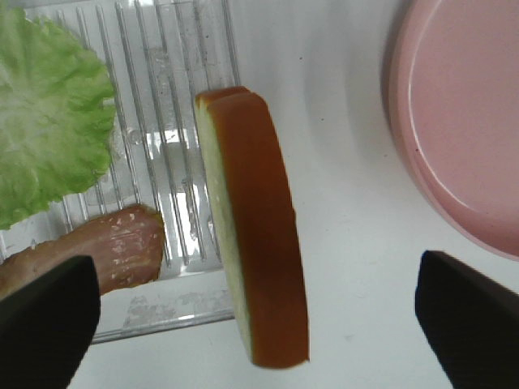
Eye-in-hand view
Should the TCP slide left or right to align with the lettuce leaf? Left.
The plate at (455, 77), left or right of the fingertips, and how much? Right: 12.3 cm.
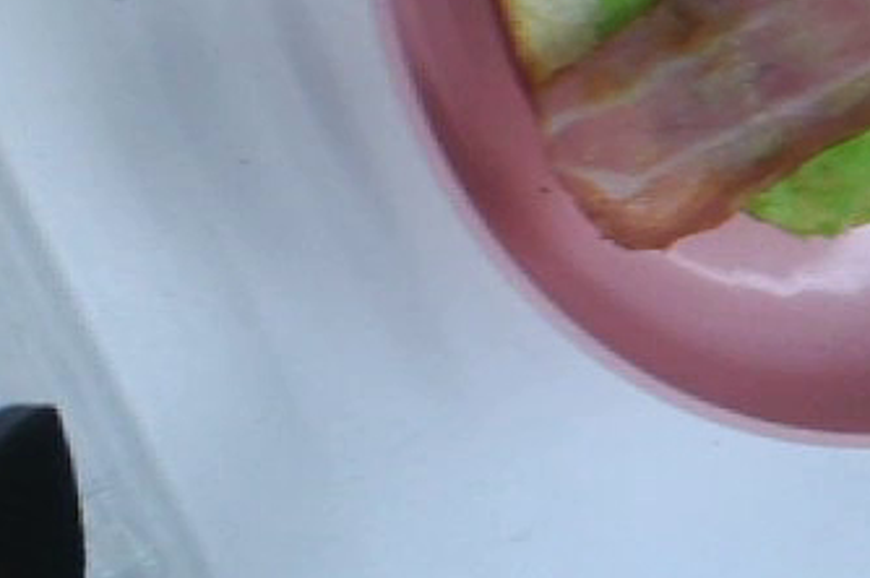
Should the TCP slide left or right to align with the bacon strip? Right.
